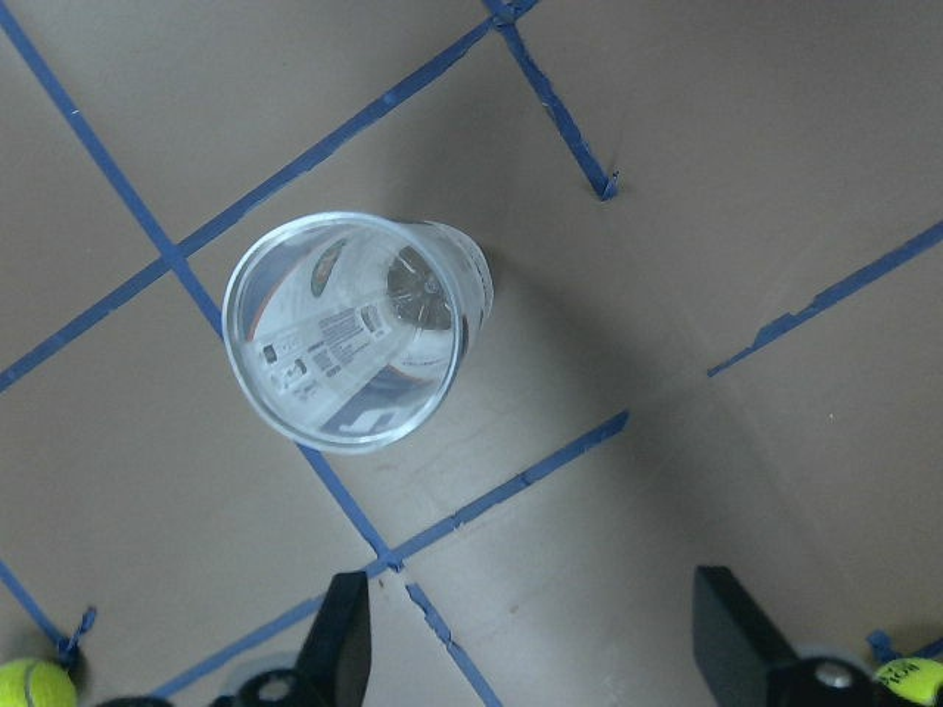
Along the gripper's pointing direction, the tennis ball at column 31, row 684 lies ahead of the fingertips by 27 cm.
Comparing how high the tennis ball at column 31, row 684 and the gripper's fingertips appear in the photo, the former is lower.
